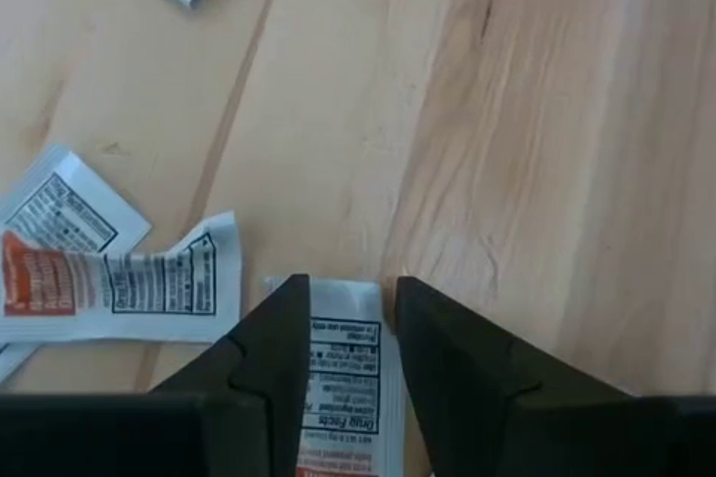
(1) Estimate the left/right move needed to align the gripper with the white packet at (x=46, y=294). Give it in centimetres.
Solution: 7.0 to the left
